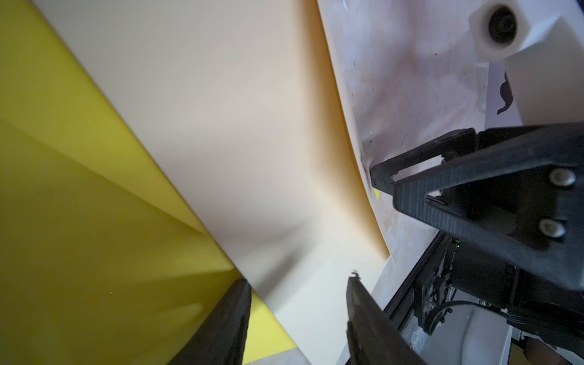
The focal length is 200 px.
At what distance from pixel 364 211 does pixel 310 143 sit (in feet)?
0.263

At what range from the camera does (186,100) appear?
7.2 cm

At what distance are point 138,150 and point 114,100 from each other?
0.015m

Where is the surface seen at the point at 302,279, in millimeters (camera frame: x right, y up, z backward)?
(5, -61, -126)

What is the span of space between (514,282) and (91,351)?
364mm

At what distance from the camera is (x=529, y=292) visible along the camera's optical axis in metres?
0.219

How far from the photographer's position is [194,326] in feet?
0.282

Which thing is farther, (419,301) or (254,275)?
(419,301)

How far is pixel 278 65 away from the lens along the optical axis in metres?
0.091

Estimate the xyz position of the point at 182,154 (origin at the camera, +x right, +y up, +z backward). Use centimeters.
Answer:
(-4.1, 0.7, -7.5)

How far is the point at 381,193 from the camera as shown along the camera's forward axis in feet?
0.584

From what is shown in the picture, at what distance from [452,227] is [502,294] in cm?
23.5

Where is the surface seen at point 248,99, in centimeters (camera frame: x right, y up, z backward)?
(-1.9, 3.0, -8.5)

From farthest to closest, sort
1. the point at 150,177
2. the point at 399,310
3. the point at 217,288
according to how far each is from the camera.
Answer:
the point at 399,310, the point at 217,288, the point at 150,177

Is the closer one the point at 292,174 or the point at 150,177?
the point at 150,177

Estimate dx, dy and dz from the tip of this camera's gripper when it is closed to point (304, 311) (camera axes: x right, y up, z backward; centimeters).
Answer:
(0.7, -3.2, -3.6)

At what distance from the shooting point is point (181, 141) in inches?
2.91

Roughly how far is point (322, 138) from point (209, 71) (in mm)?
66

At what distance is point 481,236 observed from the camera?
0.101 meters

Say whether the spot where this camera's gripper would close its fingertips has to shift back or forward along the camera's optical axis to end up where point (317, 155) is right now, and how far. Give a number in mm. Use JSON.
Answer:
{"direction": "forward", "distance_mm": 21}

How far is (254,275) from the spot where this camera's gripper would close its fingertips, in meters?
0.022

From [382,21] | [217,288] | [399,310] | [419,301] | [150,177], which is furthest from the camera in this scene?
[419,301]

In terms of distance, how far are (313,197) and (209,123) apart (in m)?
0.069

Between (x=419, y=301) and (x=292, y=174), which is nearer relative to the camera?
(x=292, y=174)

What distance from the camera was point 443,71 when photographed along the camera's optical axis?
242 mm

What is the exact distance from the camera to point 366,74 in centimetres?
14.2

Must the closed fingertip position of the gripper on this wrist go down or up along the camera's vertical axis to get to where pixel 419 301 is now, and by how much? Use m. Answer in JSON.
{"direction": "down", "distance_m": 0.094}
